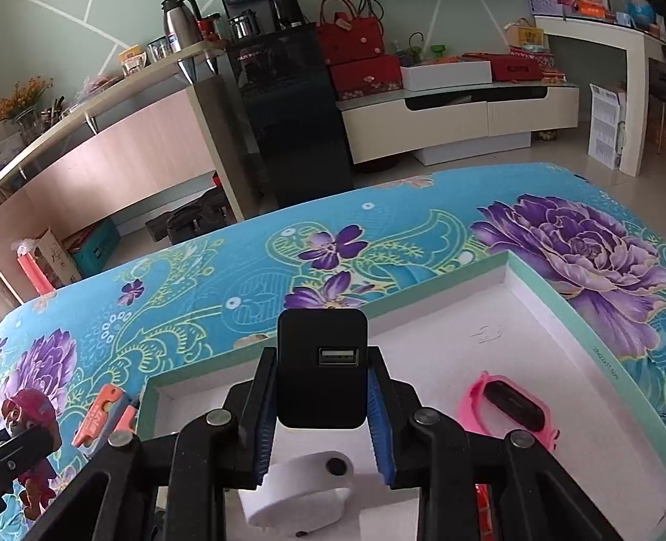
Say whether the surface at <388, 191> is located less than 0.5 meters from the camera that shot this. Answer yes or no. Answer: Yes.
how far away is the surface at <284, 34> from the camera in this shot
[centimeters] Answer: Depth: 88.0 centimeters.
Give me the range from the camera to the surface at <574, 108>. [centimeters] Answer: 120.3 centimeters.
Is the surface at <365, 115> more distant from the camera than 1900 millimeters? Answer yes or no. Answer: No.
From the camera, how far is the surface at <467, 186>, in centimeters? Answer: Approximately 34.1 centimeters.
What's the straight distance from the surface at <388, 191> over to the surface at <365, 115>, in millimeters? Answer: About 930 millimeters, straight-line.
